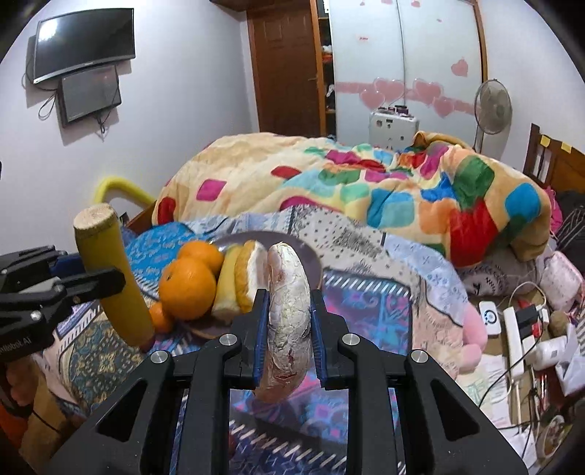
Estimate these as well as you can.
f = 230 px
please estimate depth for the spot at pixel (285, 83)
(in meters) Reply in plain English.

The depth of the spot at pixel (285, 83) is 2.164 m.

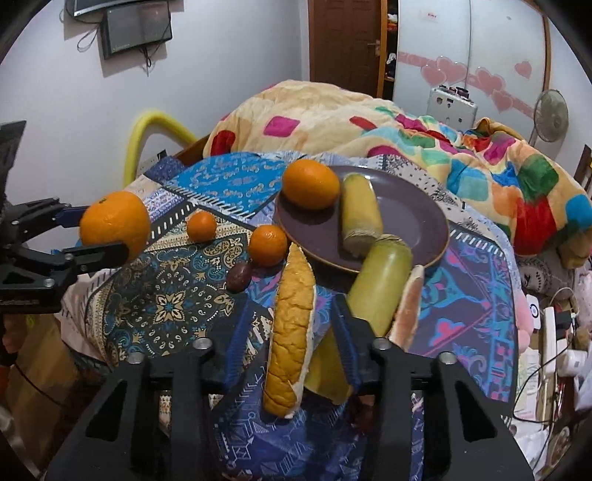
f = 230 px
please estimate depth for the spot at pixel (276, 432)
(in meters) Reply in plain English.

The depth of the spot at pixel (276, 432) is 0.106 m.

